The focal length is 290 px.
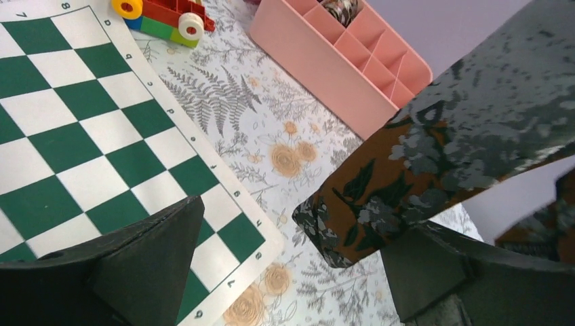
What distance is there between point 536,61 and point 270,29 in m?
0.389

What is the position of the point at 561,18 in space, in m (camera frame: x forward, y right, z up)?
(0.067, 0.063, 0.034)

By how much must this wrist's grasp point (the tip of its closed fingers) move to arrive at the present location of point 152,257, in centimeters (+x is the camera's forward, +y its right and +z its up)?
(-5.2, -4.3, -1.2)

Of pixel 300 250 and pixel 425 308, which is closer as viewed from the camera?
pixel 425 308

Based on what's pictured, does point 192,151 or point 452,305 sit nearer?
point 452,305

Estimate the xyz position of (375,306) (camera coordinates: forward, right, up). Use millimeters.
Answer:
(333, 99, -161)

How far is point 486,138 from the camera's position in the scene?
77 millimetres

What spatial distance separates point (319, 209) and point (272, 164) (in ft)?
0.764

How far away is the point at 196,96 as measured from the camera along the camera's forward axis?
332 mm

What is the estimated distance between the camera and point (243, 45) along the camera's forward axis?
423 millimetres

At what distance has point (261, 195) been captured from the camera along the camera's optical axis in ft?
1.044

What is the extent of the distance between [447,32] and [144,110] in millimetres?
568

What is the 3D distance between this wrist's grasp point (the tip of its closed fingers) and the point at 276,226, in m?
0.168

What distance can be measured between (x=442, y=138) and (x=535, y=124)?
2.1 cm

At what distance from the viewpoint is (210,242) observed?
26.4 cm

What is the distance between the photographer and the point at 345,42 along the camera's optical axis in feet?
1.599

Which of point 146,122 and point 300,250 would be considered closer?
point 146,122

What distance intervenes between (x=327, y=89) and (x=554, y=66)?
38.2cm

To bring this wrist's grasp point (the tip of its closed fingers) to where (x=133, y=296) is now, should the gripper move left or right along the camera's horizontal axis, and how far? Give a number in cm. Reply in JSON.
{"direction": "left", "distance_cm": 4.4}

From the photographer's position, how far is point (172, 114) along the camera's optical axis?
30.3 centimetres

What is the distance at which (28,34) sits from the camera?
261 mm

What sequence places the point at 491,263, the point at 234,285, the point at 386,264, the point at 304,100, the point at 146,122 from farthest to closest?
the point at 304,100 > the point at 146,122 > the point at 234,285 > the point at 386,264 > the point at 491,263

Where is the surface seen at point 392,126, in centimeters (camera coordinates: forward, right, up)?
(9.4, 3.4, 1.3)

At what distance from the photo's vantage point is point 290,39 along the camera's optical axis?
1.334ft

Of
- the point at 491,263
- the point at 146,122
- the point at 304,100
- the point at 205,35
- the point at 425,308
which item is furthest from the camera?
the point at 304,100

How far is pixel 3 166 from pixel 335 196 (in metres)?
0.243

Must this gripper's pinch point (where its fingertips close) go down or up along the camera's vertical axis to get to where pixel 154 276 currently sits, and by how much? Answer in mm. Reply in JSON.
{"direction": "down", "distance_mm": 19}
